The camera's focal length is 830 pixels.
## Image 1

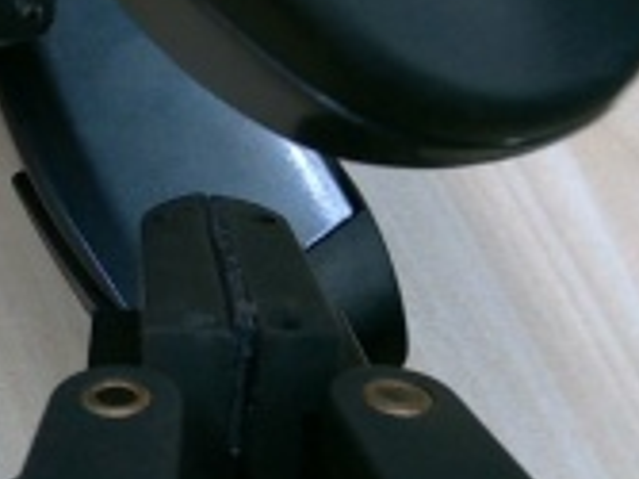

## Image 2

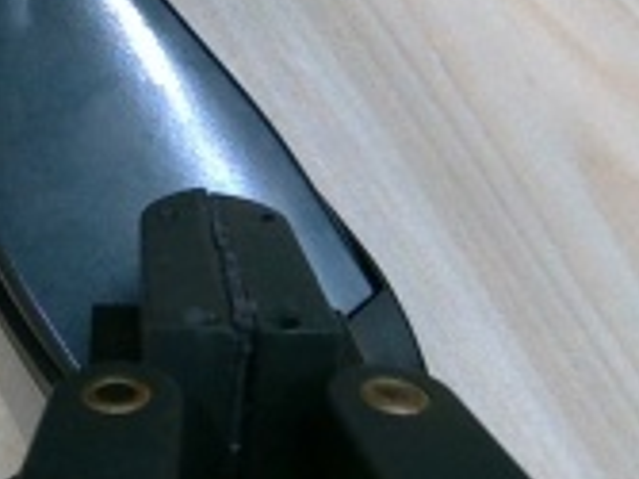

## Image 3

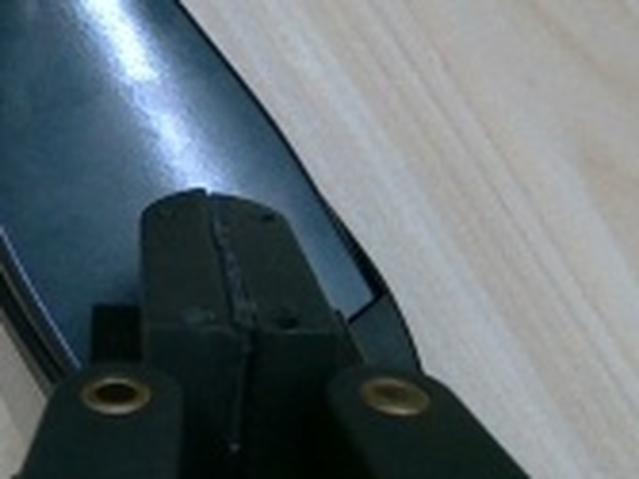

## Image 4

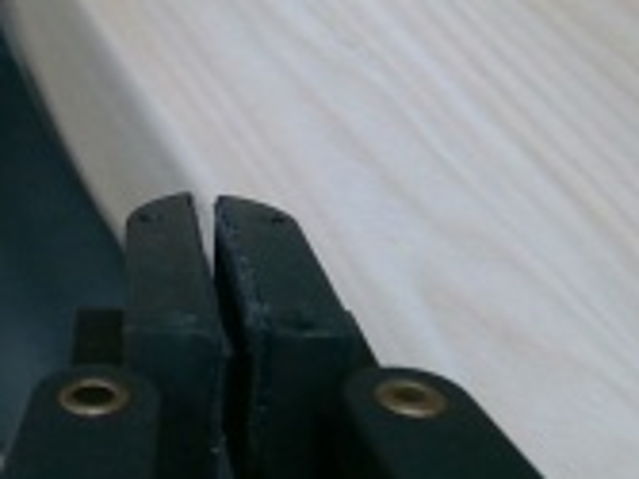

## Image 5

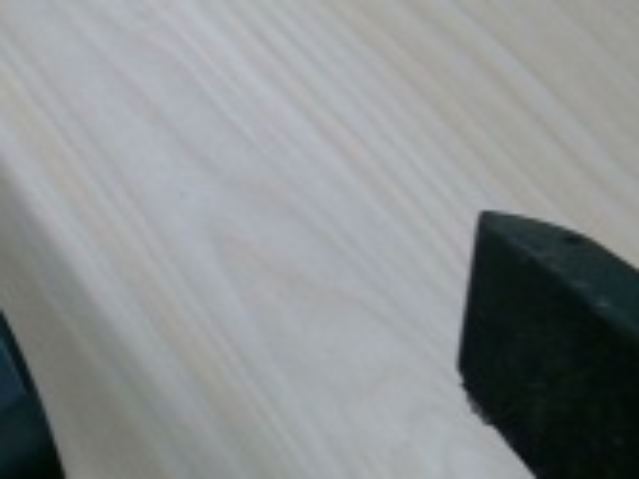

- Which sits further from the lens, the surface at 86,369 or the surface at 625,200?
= surface at 625,200
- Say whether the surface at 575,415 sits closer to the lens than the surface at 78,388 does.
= yes
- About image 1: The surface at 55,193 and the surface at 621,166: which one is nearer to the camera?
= surface at 55,193
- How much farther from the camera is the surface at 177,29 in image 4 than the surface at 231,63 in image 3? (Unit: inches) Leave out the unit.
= 4.6
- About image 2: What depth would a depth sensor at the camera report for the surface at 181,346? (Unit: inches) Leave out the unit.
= 3.1
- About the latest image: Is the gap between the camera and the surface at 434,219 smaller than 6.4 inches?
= no
